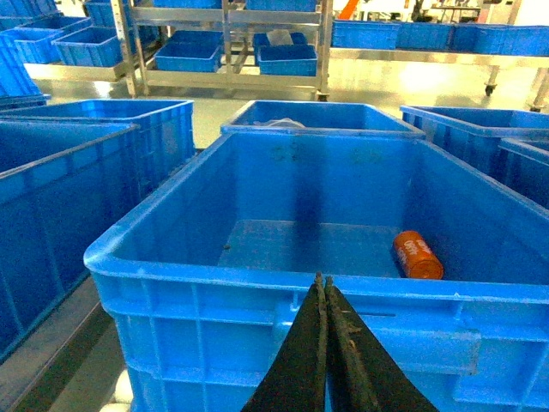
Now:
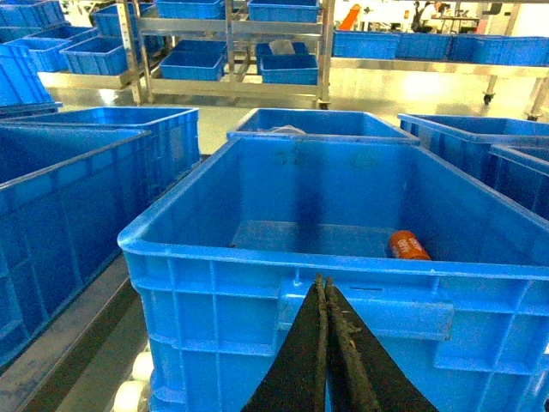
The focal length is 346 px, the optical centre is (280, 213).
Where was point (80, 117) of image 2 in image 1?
[68, 110]
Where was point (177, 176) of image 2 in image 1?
[171, 172]
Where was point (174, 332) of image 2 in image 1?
[153, 360]
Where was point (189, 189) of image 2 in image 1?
[175, 191]
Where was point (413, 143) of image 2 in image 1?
[419, 137]
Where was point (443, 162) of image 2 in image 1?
[452, 158]
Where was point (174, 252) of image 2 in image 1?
[149, 273]
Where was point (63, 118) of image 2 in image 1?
[49, 111]
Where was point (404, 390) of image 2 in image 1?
on the gripper
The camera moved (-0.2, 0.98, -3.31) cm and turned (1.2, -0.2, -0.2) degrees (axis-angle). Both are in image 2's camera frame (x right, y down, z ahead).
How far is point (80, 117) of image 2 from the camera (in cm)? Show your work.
In image 1: (68, 110)
Lens distortion: small
Corrected for the turn = (68, 110) rotated by (-1.2, 0.2, 0.2) degrees = (71, 117)
Parallax in x = 71 - 80 = -9 px, too small to triangulate
Estimated depth ≈ 94.1 cm
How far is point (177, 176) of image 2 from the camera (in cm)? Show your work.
In image 1: (171, 172)
Lens distortion: small
Corrected for the turn = (171, 172) rotated by (-1.2, 0.2, 0.2) degrees = (173, 179)
Parallax in x = 173 - 177 = -4 px, too small to triangulate
Estimated depth ≈ 84.1 cm
